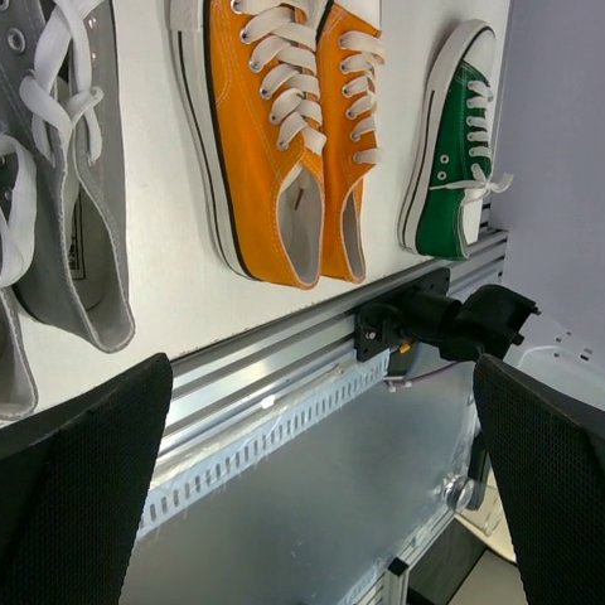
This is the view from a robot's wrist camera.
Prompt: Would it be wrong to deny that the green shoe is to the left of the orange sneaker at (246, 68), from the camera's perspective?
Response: No.

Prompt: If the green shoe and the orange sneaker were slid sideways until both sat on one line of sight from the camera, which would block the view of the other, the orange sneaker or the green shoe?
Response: The orange sneaker.

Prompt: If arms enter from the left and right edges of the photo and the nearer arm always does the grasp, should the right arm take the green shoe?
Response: Yes.

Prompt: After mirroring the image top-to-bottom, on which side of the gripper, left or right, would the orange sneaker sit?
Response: Left.

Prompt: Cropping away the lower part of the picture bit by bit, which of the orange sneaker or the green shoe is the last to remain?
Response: The orange sneaker.

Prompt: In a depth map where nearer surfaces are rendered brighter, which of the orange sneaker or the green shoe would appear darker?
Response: The green shoe.

